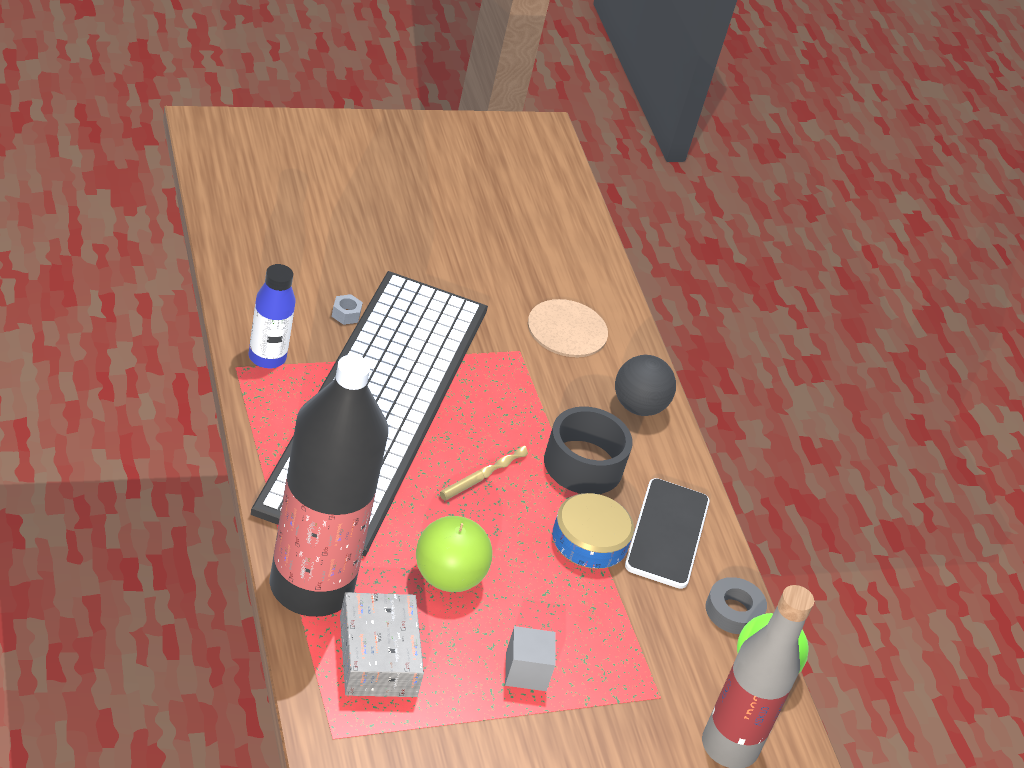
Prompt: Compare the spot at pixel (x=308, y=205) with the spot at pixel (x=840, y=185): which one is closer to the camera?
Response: spot at pixel (x=308, y=205)

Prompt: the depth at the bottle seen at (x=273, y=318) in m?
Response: 2.13

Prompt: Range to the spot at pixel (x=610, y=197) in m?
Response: 3.85

